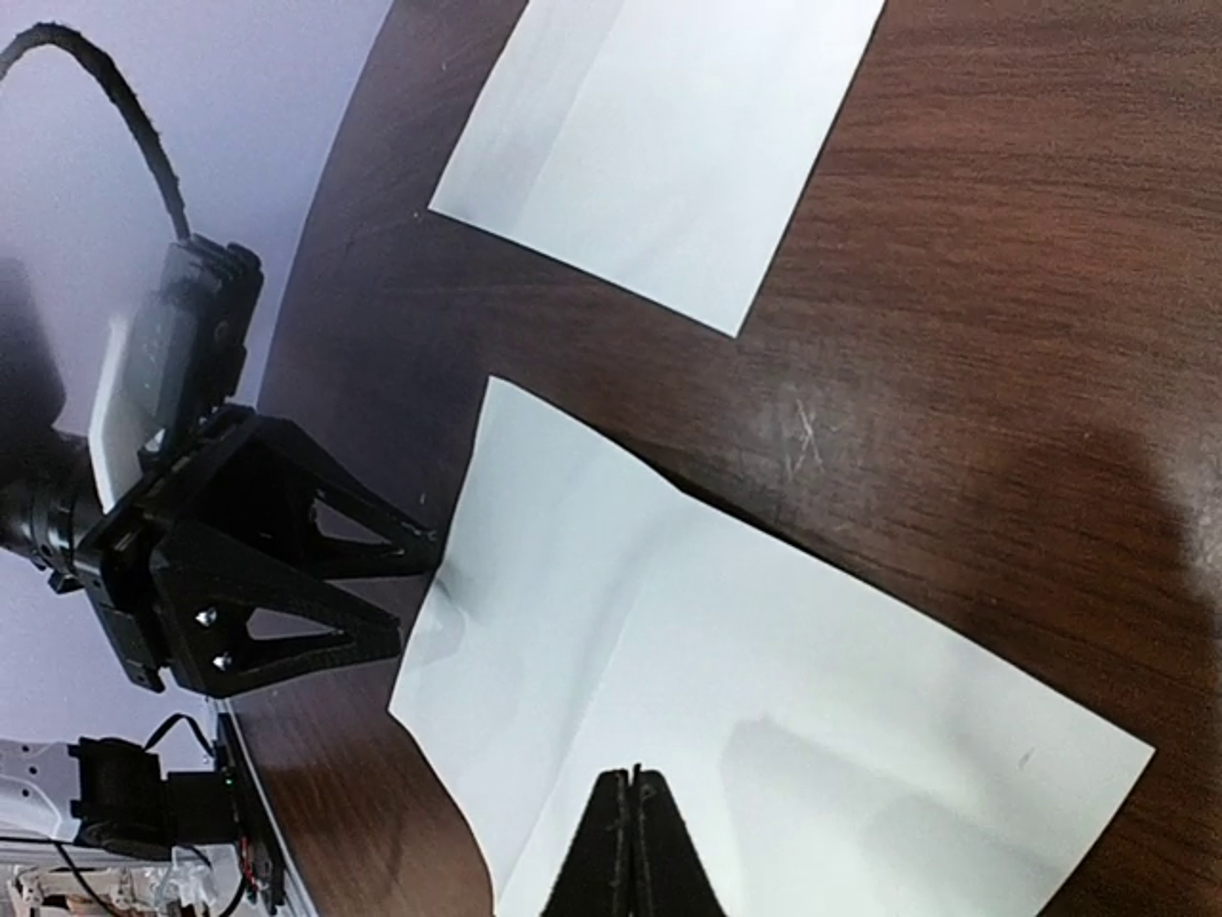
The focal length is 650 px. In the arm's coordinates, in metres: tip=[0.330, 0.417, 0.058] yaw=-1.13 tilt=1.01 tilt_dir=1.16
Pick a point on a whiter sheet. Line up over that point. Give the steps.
Whiter sheet: at (860, 763)
Where the gripper would land: (783, 757)
Gap right in the image ~ 0.017 m
Gap up in the image ~ 0.000 m
Image right, in the arm's axes = (cos(yaw), sin(yaw)) = (cos(-1.13), sin(-1.13)) = (0.427, -0.904)
Image up, in the arm's axes = (-sin(yaw), cos(yaw)) = (0.904, 0.427)
Move = gap right * image right + gap up * image up = 0.017 * (0.427, -0.904) + 0.000 * (0.904, 0.427) = (0.007, -0.015) m
New position = tip + move = (0.330, 0.417) + (0.007, -0.015) = (0.337, 0.402) m
Distance to move = sqrt(0.007**2 + (-0.015)**2) = 0.017 m
Lined up before the move (within 0.02 m)? 0.017 < 0.02, so yes
